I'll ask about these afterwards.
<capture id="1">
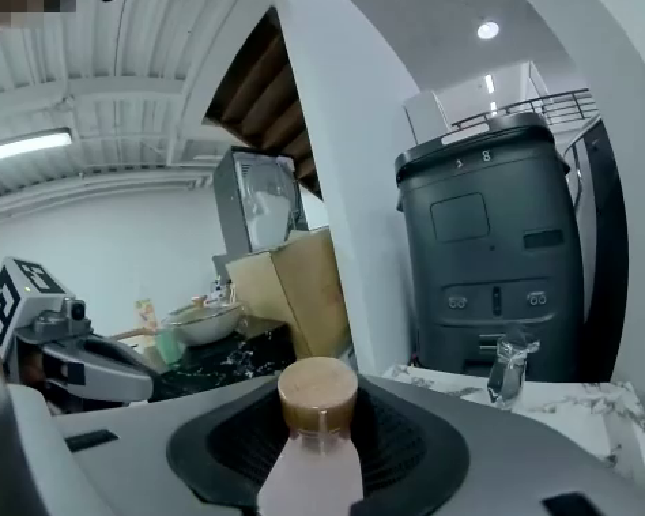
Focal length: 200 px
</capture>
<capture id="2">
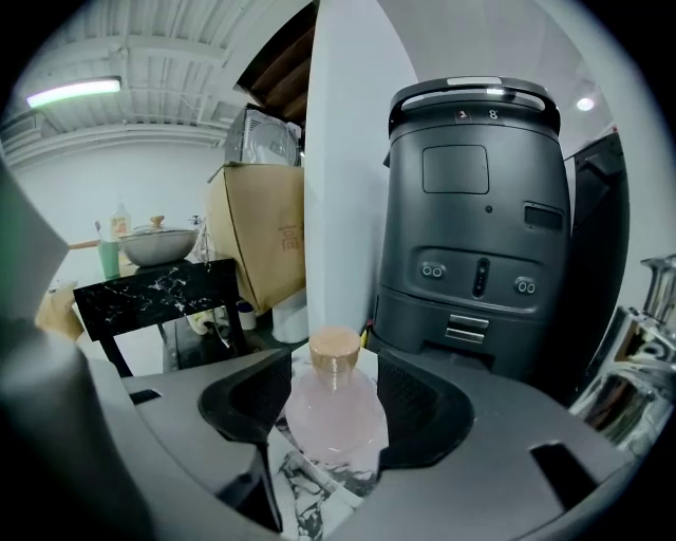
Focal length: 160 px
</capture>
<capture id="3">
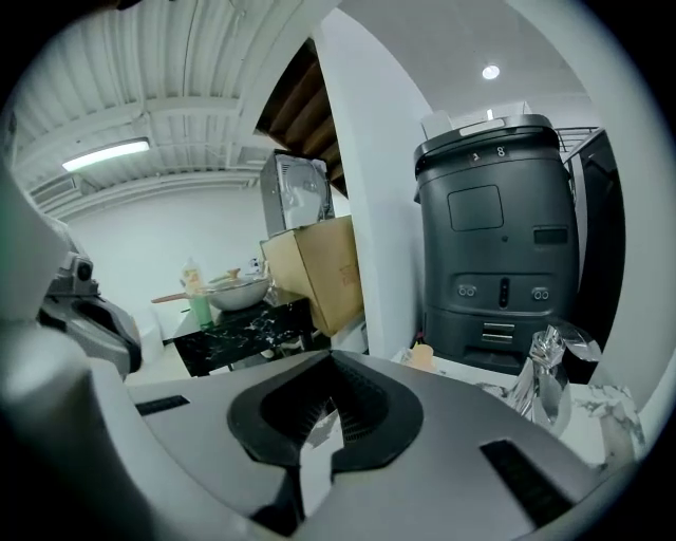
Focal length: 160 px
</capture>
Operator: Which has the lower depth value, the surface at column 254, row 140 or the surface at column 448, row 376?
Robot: The surface at column 448, row 376 is in front.
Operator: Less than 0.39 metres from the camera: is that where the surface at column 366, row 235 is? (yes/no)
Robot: no
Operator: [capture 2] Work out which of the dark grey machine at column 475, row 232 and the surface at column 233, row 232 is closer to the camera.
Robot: The dark grey machine at column 475, row 232, I think.
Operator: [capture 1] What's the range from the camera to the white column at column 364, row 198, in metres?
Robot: The camera is 0.811 metres from the white column at column 364, row 198.
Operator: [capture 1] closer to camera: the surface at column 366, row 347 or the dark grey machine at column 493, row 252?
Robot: Going with the dark grey machine at column 493, row 252.
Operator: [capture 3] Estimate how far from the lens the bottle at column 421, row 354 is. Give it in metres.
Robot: I'd say 0.207 metres.
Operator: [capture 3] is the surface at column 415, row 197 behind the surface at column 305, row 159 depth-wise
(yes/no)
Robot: no
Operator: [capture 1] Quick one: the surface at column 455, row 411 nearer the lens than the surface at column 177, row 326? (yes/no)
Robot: yes
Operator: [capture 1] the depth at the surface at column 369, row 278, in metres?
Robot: It's roughly 0.763 metres from the lens.
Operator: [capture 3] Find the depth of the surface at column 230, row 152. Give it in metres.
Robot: The camera is 1.684 metres from the surface at column 230, row 152.
